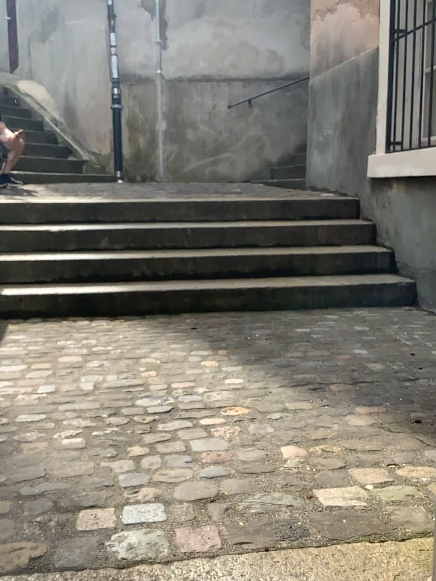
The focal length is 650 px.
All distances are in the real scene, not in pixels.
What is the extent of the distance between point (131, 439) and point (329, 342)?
140 centimetres

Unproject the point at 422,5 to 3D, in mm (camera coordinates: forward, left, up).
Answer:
(4011, -1264, 1759)

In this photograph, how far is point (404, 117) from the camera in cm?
423

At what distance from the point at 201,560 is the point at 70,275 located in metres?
2.79

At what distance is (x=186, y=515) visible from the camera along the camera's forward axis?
1497mm

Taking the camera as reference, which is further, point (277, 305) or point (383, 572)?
point (277, 305)

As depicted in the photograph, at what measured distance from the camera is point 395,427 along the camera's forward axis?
6.66 ft

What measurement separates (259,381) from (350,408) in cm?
42

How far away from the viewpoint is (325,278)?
4.07 meters

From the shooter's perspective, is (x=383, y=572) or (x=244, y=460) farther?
(x=244, y=460)

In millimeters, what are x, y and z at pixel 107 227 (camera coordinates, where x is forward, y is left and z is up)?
(4439, 758, 435)

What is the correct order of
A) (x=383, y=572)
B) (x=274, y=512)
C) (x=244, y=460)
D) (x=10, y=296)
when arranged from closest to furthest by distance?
(x=383, y=572) < (x=274, y=512) < (x=244, y=460) < (x=10, y=296)

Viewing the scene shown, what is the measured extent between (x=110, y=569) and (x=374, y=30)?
166 inches

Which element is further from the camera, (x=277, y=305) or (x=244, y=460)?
(x=277, y=305)

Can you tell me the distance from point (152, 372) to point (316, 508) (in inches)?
47.6

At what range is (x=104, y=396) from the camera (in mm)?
2322

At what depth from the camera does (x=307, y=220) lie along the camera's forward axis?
472cm

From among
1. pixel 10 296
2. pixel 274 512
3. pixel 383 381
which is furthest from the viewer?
pixel 10 296

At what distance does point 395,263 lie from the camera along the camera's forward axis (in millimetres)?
4262

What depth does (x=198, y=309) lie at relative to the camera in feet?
12.2

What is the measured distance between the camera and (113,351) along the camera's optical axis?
2941 millimetres

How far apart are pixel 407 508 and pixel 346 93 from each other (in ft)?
12.5

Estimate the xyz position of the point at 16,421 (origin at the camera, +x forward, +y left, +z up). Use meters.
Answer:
(2.07, 0.64, -0.42)
